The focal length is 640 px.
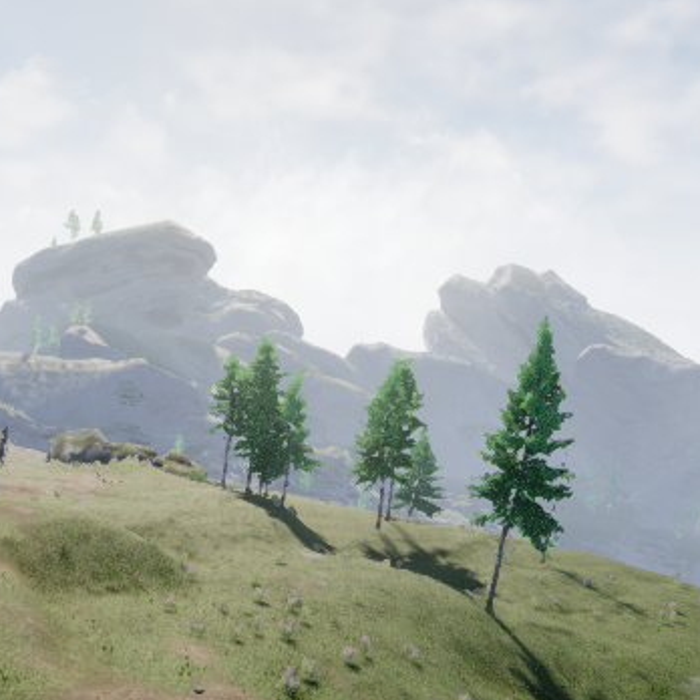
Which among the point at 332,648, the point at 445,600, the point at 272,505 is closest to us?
the point at 332,648

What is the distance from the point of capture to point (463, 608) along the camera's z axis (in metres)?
33.9

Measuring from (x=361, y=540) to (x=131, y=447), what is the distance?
31107mm

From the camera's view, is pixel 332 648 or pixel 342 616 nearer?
pixel 332 648

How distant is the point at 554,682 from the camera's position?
29928mm

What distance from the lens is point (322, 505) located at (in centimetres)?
5702

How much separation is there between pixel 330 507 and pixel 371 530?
20.6 ft

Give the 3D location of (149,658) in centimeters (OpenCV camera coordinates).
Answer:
(-641, 989, 1922)

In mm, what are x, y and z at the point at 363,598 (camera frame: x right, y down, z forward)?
(403, 12235, 31367)

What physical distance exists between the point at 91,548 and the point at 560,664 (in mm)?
22365

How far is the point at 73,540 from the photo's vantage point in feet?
87.5

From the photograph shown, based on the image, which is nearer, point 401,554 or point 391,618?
point 391,618

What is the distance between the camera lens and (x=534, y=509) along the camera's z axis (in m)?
33.7

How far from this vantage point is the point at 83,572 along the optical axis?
25.2 metres

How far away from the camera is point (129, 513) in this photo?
118ft

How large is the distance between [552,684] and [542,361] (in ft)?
49.3

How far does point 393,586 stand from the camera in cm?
3412

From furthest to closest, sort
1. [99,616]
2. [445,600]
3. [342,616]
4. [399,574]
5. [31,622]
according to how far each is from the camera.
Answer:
[399,574] → [445,600] → [342,616] → [99,616] → [31,622]

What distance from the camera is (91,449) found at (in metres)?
68.0

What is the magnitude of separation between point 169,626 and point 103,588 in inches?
166

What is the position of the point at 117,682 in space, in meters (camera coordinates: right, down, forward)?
(-6.74, 9.69, 17.27)

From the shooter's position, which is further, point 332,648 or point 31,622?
point 332,648

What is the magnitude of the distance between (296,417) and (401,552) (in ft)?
41.0
